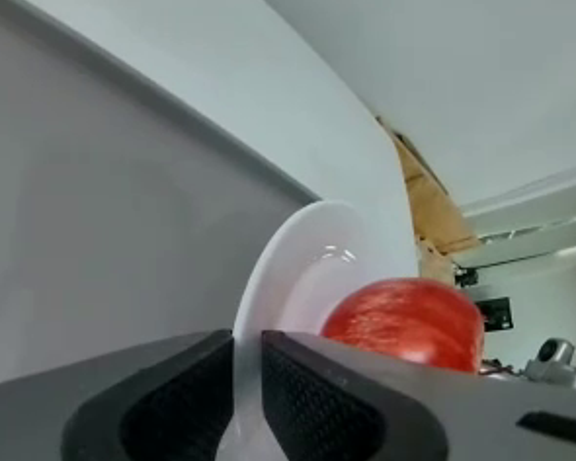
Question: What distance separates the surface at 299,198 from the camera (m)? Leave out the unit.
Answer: 0.256

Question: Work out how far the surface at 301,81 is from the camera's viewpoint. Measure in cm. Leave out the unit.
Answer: 37.1

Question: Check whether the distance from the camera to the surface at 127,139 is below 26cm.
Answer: Yep

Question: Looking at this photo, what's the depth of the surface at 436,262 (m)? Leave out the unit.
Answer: 1.916

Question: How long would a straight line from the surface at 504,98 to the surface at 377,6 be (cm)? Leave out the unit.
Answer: 51.8

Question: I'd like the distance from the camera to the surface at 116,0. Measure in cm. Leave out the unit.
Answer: 16.7

